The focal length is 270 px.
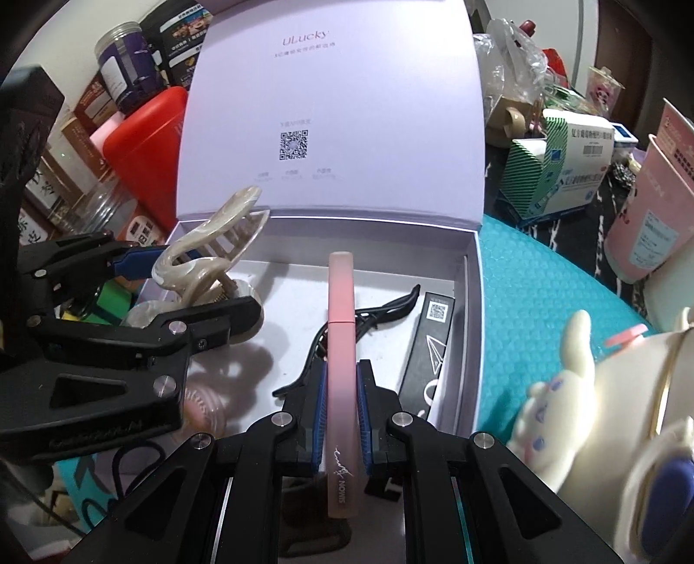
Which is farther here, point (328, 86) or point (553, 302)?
point (553, 302)

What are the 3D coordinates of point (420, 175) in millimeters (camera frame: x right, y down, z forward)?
(43, -65, 129)

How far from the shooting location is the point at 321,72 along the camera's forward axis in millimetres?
124

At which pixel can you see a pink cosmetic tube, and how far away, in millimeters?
(341, 347), 120 millimeters

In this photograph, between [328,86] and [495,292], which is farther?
[495,292]

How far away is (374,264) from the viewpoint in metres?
0.18

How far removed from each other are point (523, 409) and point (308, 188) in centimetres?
16.1

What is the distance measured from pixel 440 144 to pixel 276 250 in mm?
136

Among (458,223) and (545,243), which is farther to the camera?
(545,243)

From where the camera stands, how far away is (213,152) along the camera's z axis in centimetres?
16.0

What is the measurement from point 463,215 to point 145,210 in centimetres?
28.1

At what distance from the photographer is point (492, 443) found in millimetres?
61

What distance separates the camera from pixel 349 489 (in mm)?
93

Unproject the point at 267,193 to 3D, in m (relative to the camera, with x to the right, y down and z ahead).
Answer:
(-0.048, -0.065, 0.157)

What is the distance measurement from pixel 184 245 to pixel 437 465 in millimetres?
147

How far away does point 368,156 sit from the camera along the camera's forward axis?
13.4 cm

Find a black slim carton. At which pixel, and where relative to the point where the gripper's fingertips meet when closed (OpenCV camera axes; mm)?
(429,343), offset (46, -11, 8)

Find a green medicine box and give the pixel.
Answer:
(560, 170)

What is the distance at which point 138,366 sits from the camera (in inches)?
2.80

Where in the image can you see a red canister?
(147,148)

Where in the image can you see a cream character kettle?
[607, 391]

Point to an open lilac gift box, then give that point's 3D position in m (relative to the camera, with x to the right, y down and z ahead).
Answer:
[470,313], at (0.067, 0.009, 0.128)

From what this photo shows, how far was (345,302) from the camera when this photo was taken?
0.426 ft
